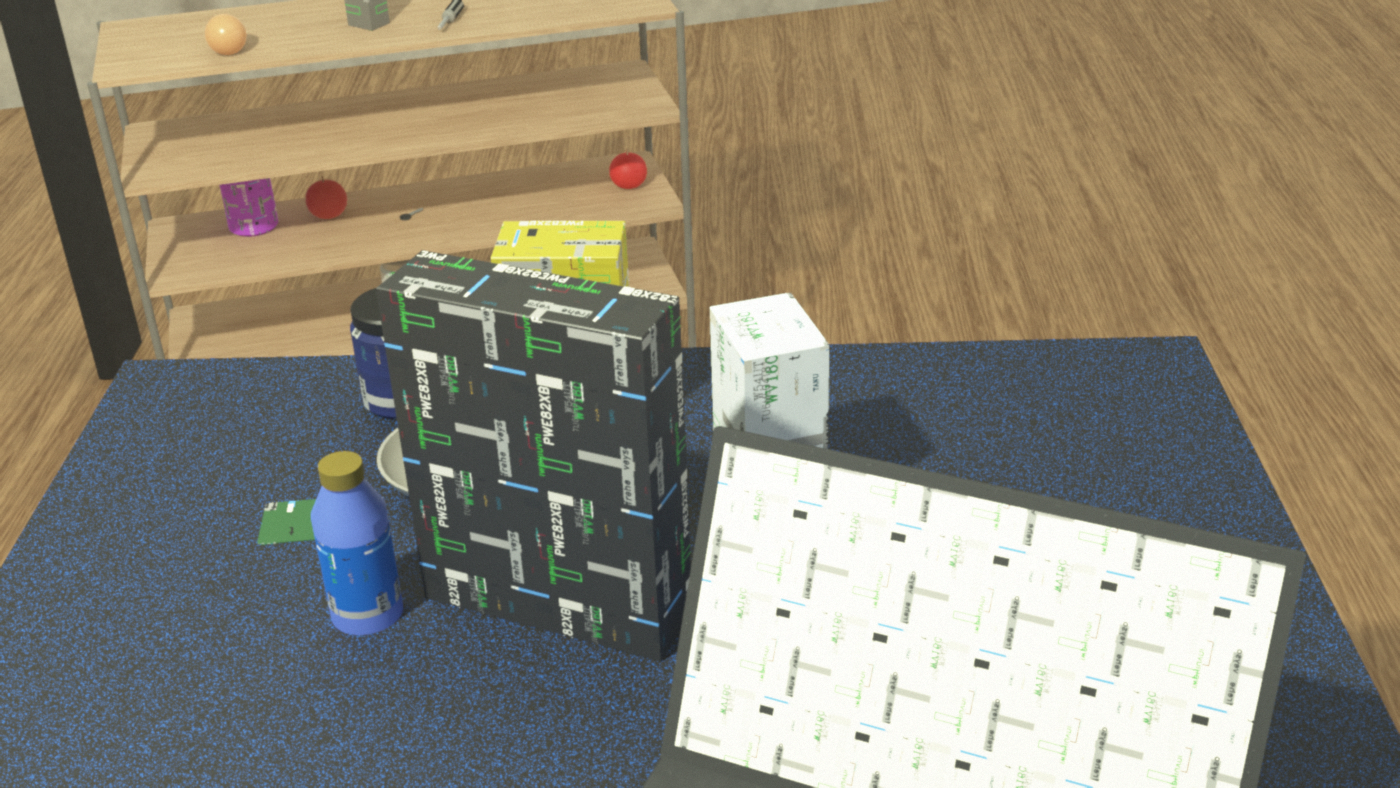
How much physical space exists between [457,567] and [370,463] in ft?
0.72

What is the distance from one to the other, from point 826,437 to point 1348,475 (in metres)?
1.85

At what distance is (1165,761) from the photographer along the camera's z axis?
90.0 cm

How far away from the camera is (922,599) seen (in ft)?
3.11

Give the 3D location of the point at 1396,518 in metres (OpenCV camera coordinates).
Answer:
(1.158, 0.207, 2.636)

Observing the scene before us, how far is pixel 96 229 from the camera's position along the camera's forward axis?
3.03 meters

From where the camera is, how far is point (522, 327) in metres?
1.00

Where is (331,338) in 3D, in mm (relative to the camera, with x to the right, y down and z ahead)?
(-597, -90, 2568)

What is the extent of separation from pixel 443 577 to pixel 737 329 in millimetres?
282

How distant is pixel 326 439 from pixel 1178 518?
0.70 meters

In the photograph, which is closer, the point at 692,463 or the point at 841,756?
the point at 841,756

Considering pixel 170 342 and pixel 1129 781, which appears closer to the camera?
pixel 1129 781

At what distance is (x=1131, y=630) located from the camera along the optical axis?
0.90 meters

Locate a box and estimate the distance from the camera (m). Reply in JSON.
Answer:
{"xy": [543, 447], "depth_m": 1.047}

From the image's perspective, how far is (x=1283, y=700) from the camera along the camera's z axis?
105.8cm

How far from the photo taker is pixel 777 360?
1.15 metres

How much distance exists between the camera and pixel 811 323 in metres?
1.18

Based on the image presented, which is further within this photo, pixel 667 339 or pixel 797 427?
pixel 797 427
